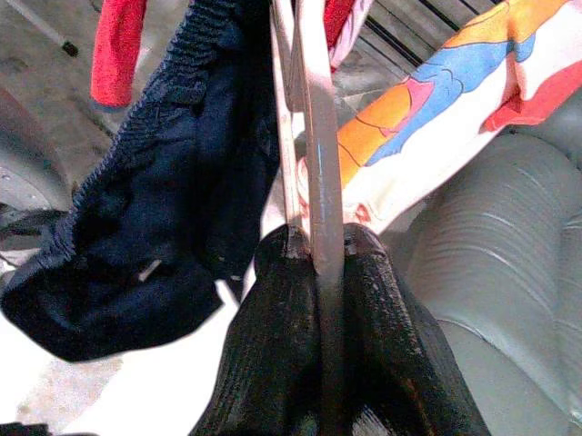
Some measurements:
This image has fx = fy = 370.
The camera sees the surface at (x=517, y=56) at a depth of 16.7 in.
The picture puts the surface at (x=444, y=166) at a depth of 25.6 in.
The camera sees the surface at (x=160, y=406) at a depth of 25.9 in.
The range from the camera to the surface at (x=521, y=387) is 18.9 in.
